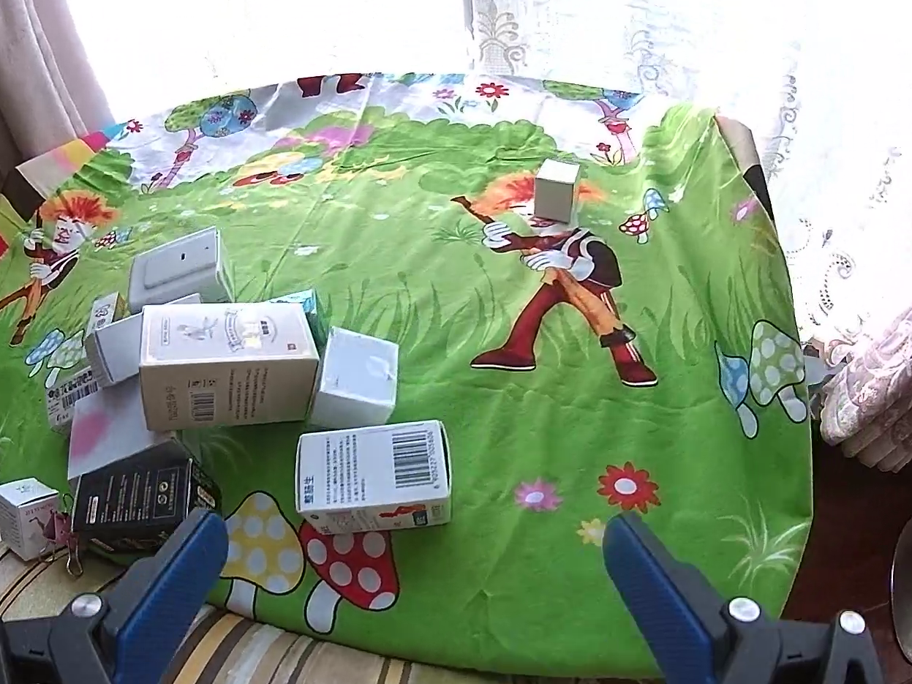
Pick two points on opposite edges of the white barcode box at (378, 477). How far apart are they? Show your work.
Real size ≈ 7.0 cm
Endpoints: (295, 486), (451, 471)
Size in the image = √((451 - 295)² + (486 - 471)²) = 157 px
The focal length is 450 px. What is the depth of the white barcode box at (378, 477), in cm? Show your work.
Distance = focal length · real size / size in the image = 450 · 7.0 / 157 = 20.1 cm
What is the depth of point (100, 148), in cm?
51.8
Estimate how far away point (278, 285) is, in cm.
34.3
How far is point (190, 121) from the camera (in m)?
0.571
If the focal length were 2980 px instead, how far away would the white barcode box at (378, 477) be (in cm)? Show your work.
Distance = focal length · real size / size in the image = 2980 · 7.0 / 157 = 132.9 cm
